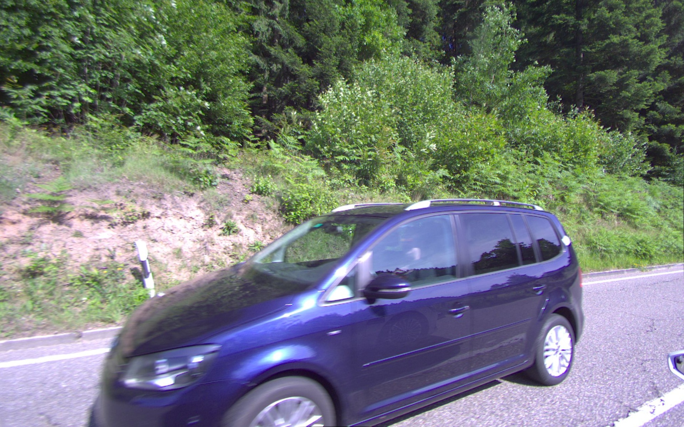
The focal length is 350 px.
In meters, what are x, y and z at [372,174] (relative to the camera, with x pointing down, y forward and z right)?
(-1.07, 9.29, 0.74)

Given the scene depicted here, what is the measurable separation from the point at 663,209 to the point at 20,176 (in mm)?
23579

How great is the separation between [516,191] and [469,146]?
2047 millimetres

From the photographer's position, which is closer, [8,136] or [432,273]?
[432,273]

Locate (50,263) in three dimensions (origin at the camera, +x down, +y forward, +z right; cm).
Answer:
(61, 467, -392)

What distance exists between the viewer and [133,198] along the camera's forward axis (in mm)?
6126

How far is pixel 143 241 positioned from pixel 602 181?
1727 centimetres

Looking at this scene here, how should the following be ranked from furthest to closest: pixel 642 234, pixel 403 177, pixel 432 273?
1. pixel 642 234
2. pixel 403 177
3. pixel 432 273

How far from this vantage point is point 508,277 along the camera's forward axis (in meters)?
2.59

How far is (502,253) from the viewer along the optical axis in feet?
11.2

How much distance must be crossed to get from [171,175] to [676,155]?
91.1 feet

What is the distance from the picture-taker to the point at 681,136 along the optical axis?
2149 centimetres

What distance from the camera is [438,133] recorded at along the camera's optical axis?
34.1 feet

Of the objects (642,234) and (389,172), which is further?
(642,234)

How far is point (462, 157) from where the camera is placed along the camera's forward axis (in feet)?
35.7

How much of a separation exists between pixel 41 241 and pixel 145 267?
57.0 inches

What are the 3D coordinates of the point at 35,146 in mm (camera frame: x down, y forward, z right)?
(-1236, 6491, -5725)

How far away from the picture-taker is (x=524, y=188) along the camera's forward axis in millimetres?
10820

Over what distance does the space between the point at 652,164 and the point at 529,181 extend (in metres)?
16.5

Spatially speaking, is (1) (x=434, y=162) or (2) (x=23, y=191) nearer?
(2) (x=23, y=191)

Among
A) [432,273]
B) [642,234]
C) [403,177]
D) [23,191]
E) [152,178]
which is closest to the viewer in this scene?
[432,273]

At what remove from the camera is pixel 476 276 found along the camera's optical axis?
2640 millimetres

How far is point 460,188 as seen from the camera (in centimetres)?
1097
